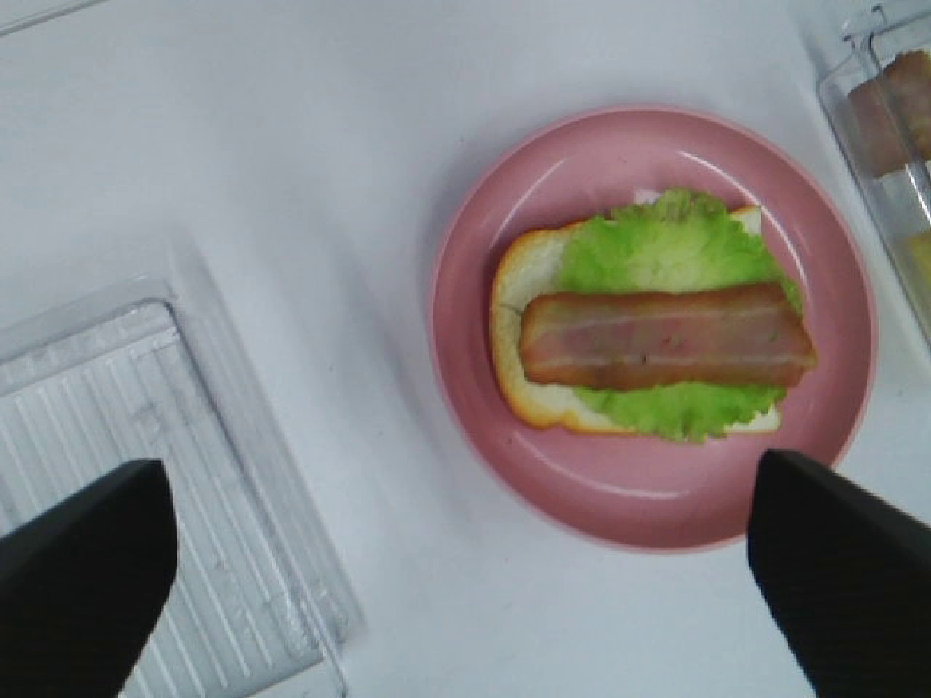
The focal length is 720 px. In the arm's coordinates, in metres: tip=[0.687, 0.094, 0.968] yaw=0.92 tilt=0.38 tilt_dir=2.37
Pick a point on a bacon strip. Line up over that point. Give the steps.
Bacon strip: at (738, 335)
Where the gripper would land: (429, 389)
Offset right in the picture: about 0.140 m
Offset up in the picture: about 0.030 m
Picture right, in the arm's axes = (cos(yaw), sin(yaw)) = (cos(0.92), sin(0.92)) = (0.606, 0.796)
Picture up, in the arm's axes = (-sin(yaw), cos(yaw)) = (-0.796, 0.606)
Move = offset right * picture right + offset up * picture up = 0.140 * (0.606, 0.796) + 0.030 * (-0.796, 0.606) = (0.061, 0.130) m
Target = tip + move = (0.687, 0.094) + (0.061, 0.130) = (0.748, 0.224) m
Distance to move = sqrt(0.061^2 + 0.130^2) = 0.144 m
Lined up before moving (within 0.02 m)? 0.144 >= 0.02, so no
